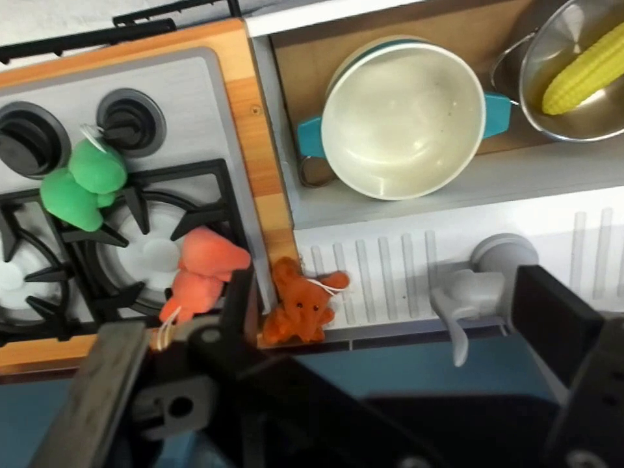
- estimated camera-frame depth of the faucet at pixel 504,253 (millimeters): 360
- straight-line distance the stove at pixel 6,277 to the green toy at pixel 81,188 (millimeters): 138
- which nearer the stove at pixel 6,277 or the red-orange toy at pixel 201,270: red-orange toy
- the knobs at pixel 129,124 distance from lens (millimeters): 322
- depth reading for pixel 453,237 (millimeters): 378
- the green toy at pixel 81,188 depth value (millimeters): 322
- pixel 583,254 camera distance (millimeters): 376
